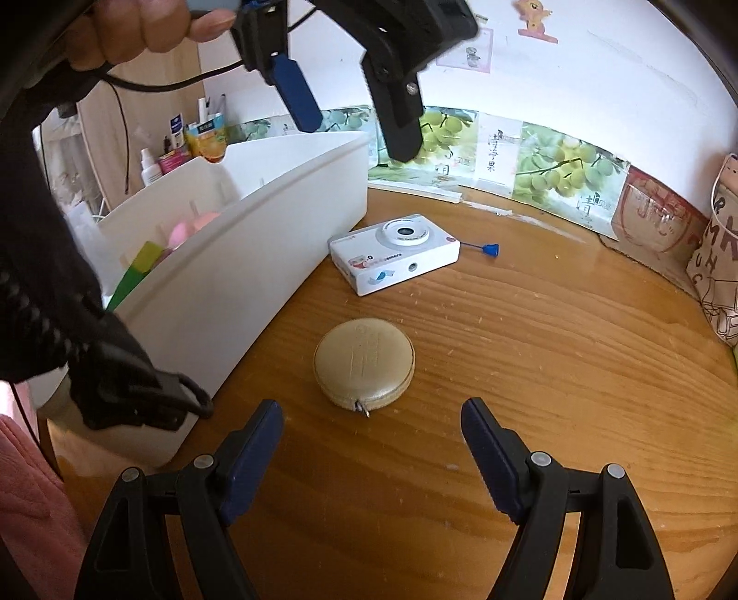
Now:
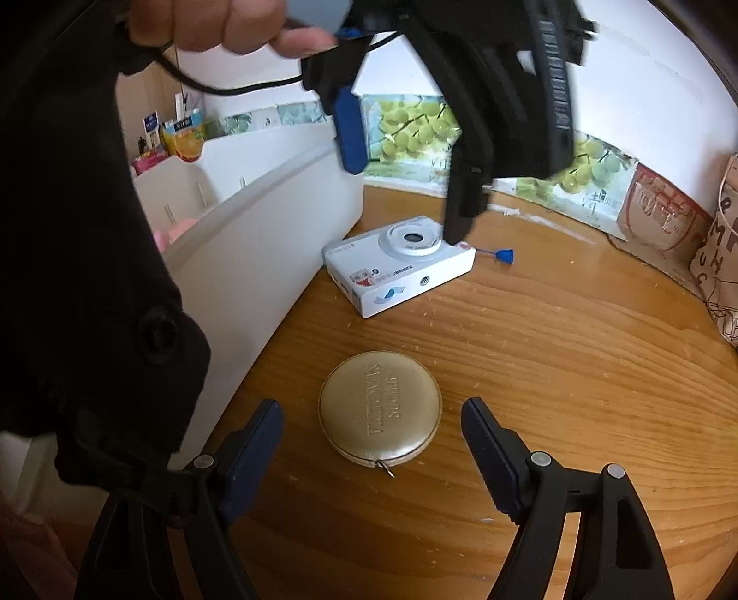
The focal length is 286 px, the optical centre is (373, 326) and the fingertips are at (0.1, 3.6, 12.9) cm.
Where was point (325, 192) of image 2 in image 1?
[332, 192]
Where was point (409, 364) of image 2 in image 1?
[390, 329]
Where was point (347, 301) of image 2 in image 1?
[346, 282]
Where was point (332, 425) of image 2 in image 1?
[323, 374]
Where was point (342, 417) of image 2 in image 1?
[331, 368]
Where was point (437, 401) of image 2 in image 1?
[411, 358]
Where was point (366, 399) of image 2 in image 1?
[351, 353]
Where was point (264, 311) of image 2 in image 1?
[276, 288]
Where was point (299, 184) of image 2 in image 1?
[309, 185]
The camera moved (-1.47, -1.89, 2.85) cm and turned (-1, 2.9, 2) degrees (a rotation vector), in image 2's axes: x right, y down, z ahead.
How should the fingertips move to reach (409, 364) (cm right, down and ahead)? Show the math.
In image 1: (390, 329)
Lens distortion: small
Without the rotation = (390, 329) rotated by (1, -2.9, -2) degrees = (376, 324)
Disparity in y = 324 - 364 = -40 px
Pixels from centre = 324 - 326 = -2 px
Depth = (focal length · move down - pixels from centre · move ahead) / disparity = (286 · (-1.89) - (-2) · 2.85) / (-40) = (-540.54 - (-5.7)) / (-40) = -534.84 / (-40) = 13.4 cm
Right of the camera = (x - centre x) · depth / focal length = (409 - 373) · 13.4 / 286 = 1.7 cm
Down from the camera = (y - centre y) · depth / focal length = (364 - 326) · 13.4 / 286 = 1.8 cm
From the fingertips = (right, down, depth) - fingertips = (1.7, 1.8, 13.4) - (0.1, 3.6, 12.9) = (1.6, -1.8, 0.5) cm
Between the fingers? maybe
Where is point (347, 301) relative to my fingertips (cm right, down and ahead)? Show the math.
In image 1: (346, 282)
Lens distortion: small
Without the rotation = (346, 282) rotated by (1, -2.9, -2) degrees = (330, 278)
Disparity in y = 278 - 301 = -23 px
Pixels from centre = 278 - 326 = -48 px
Depth = (focal length · move down - pixels from centre · move ahead) / disparity = (286 · (-1.89) - (-48) · 2.85) / (-23) = (-540.54 - (-136.8)) / (-23) = -403.74 / (-23) = 17.6 cm
Right of the camera = (x - centre x) · depth / focal length = (347 - 373) · 17.6 / 286 = -1.6 cm
Down from the camera = (y - centre y) · depth / focal length = (301 - 326) · 17.6 / 286 = -1.5 cm
From the fingertips = (right, down, depth) - fingertips = (-1.6, -1.5, 17.6) - (0.1, 3.6, 12.9) = (-1.7, -5.1, 4.7) cm
Between the fingers? no
